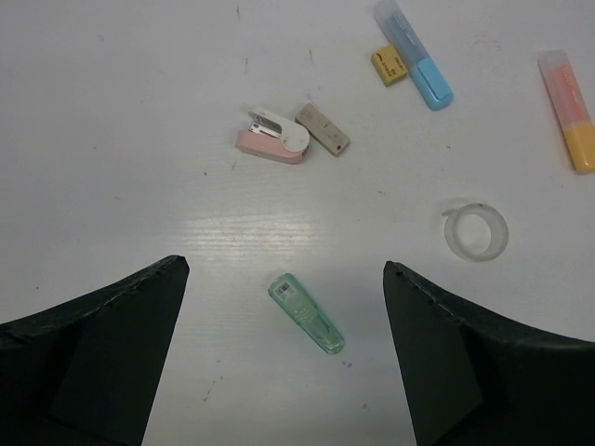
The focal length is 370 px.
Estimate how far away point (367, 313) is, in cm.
33.3
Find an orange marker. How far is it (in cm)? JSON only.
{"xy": [556, 72], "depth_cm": 33.7}
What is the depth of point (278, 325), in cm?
33.5
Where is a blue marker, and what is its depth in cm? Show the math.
Location: (429, 79)
Edges: (403, 60), (424, 47)
Size in pixels = sqrt((424 - 403)^2 + (60 - 47)^2) = 25 px
Physical size: about 2.2 cm
Distance = focal length * physical size / size in pixels = 370 * 2.2 / 25 = 32.6 cm
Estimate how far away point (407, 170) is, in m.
0.344
